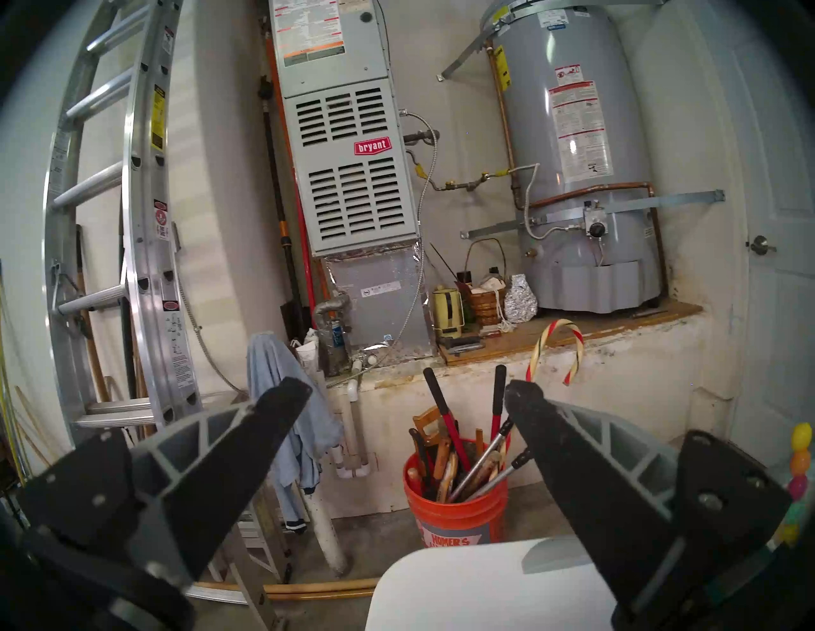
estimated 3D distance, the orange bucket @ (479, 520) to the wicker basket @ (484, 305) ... 82.7 centimeters
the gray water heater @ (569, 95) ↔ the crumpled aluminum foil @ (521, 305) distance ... 87.6 centimeters
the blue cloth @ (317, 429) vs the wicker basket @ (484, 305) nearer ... the blue cloth
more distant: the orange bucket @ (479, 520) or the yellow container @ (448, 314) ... the yellow container
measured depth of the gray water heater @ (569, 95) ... 105.8 centimeters
